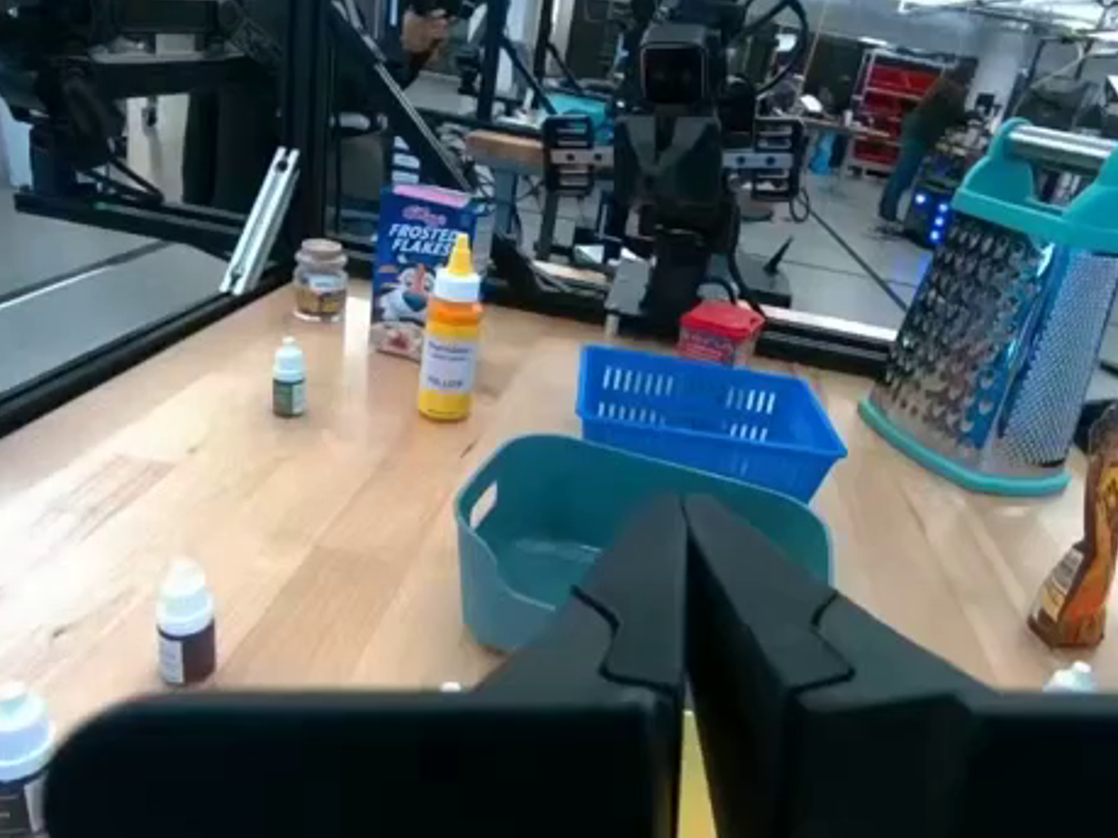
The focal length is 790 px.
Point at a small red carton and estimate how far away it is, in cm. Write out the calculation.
Position in the image: (722, 330)
Edges: (681, 325), (753, 336)
Apparent size = √((753 - 681)² + (336 - 325)²) = 73 px
Physical size ≈ 4.9 cm
Depth = focal length · physical size / apparent size = 790 · 4.9 / 73 = 53.0 cm
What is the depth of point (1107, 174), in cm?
49.8
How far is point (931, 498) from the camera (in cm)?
53.9
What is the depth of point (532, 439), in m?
0.382
